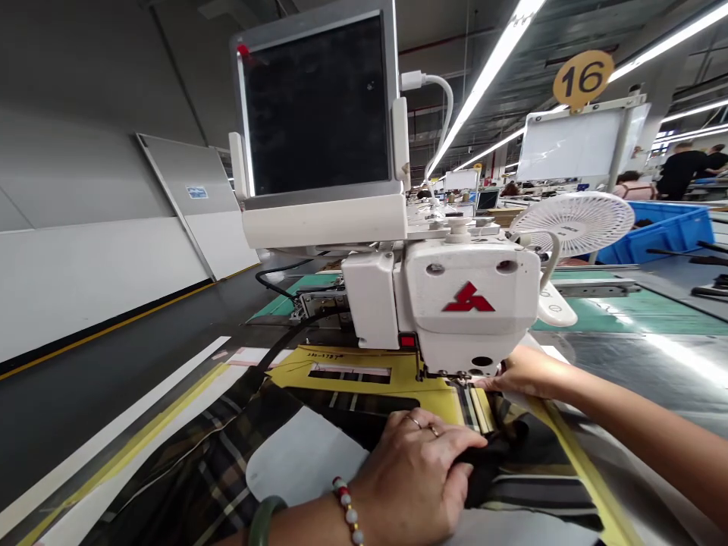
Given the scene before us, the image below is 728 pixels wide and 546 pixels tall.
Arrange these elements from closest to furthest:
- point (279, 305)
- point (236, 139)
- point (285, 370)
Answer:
point (236, 139) < point (285, 370) < point (279, 305)

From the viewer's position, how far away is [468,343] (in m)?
0.227

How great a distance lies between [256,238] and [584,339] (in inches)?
21.00

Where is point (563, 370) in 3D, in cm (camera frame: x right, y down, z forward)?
(19.4, 12.8, 24.6)

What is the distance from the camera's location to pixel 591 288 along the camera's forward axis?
0.503 m

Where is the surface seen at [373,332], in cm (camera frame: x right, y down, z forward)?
(0.8, 7.9, 24.3)

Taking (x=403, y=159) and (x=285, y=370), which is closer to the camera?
(x=403, y=159)

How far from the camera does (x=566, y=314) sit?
0.227 meters

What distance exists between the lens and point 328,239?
21.1 centimetres

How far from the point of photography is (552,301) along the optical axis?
9.38 inches

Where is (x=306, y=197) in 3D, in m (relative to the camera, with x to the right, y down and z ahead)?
(-0.053, -0.090, 0.215)

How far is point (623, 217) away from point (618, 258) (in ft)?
3.219

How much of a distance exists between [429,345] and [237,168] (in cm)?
28.7

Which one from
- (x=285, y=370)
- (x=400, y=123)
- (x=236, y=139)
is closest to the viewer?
(x=400, y=123)

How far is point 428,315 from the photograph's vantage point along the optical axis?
21.1 cm

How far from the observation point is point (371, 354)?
39.2cm

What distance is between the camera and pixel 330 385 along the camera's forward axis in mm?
339

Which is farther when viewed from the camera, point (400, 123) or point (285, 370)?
point (285, 370)

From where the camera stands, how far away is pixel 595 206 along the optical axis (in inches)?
16.48

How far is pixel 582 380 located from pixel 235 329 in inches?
22.77

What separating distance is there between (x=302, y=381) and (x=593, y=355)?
17.04 inches

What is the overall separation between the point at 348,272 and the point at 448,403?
9.94 inches
